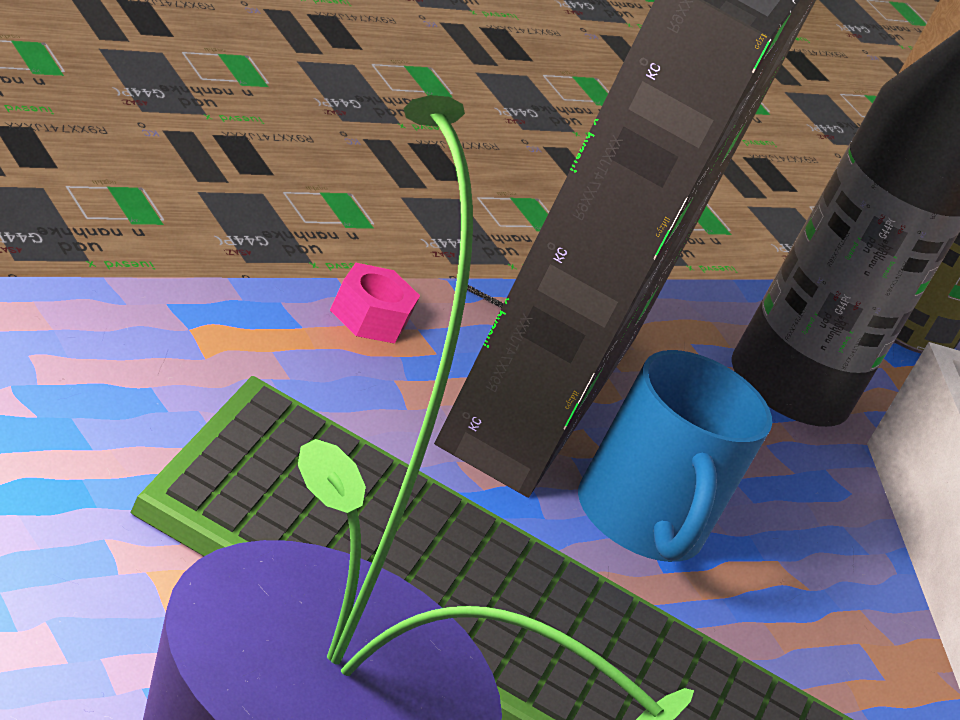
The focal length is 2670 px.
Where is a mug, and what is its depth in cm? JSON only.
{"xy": [673, 461], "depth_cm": 131.1}
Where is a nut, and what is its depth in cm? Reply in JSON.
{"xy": [374, 303], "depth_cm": 139.1}
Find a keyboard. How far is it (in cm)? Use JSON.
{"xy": [458, 568], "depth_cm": 124.2}
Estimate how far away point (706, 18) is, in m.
1.21
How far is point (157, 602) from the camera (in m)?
1.17
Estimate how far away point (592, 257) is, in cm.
127.3
